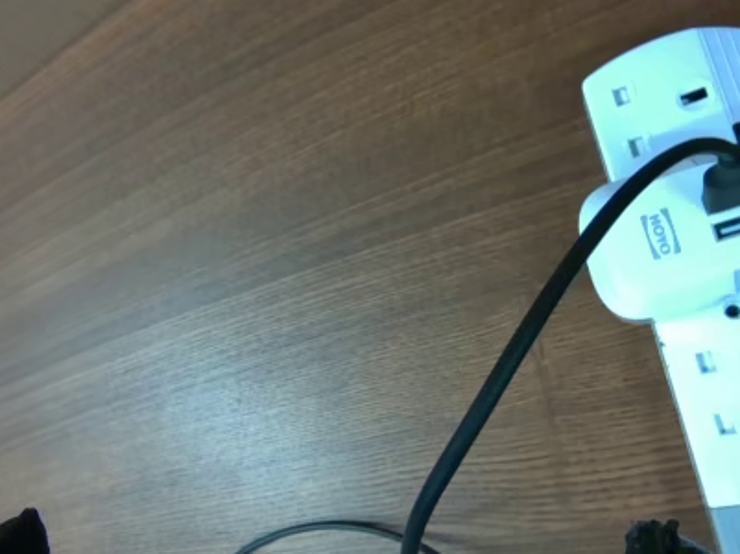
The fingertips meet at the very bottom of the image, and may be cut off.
Question: teleop check: sideways distance from claw to the charger near x=720, y=231?
Answer: Something like 0.122 m to the right.

Question: What distance along the pointing axis separates the jaws from the charger near x=720, y=231?
Answer: Close to 0.115 m.

